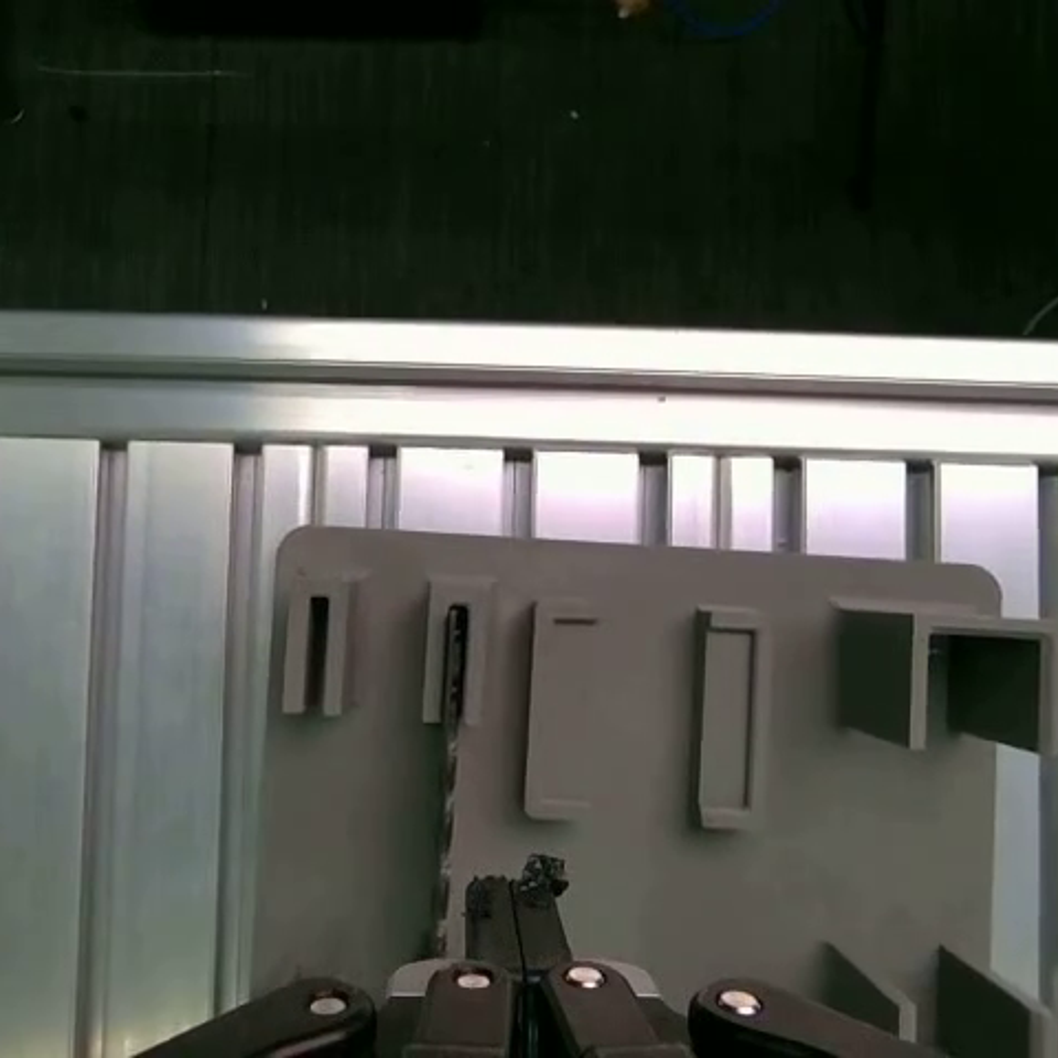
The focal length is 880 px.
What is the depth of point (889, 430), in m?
0.256
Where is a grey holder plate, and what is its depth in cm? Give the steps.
Position in the image: (739, 739)
Edge pixels: (266, 764), (992, 811)
Size in pixels = sqrt((992 - 266)^2 + (811 - 764)^2) = 728 px
Physical size: about 20.6 cm
Distance = focal length * physical size / size in pixels = 880 * 20.6 / 728 = 24.9 cm
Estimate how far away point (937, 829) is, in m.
0.244
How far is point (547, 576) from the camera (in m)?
0.246
